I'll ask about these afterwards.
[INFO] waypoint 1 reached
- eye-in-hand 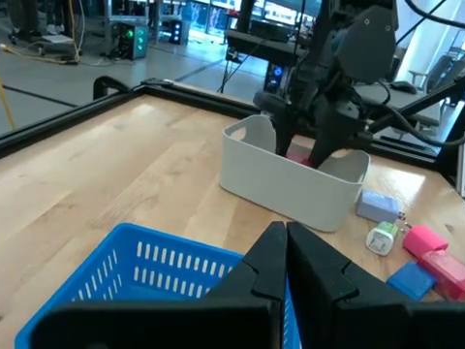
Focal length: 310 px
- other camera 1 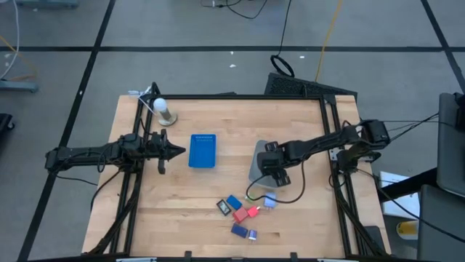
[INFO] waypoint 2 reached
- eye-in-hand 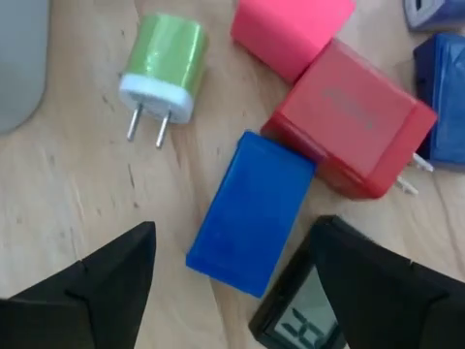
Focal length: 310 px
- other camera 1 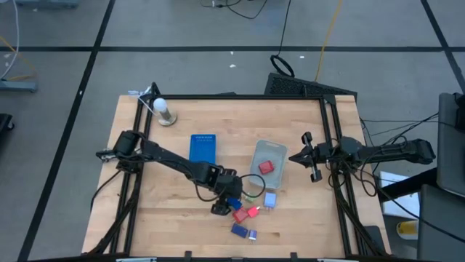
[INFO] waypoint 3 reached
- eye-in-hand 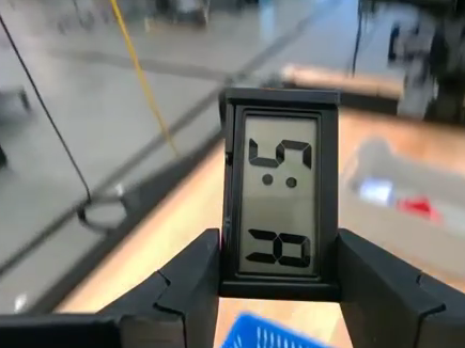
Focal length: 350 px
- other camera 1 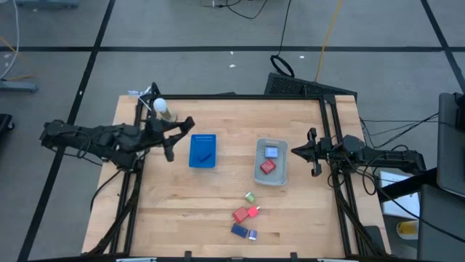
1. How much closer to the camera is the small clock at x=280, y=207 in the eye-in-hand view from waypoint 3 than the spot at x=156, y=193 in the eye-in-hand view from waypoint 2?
1.7 inches.
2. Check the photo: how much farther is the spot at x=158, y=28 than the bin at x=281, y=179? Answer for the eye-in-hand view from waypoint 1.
160.2 inches.
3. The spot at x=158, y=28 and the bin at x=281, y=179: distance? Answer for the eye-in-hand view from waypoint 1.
184.4 inches.
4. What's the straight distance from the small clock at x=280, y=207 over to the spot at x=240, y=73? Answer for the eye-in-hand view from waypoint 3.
120.3 inches.
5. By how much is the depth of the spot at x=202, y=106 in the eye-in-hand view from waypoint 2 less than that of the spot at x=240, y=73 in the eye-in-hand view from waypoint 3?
113.1 inches.
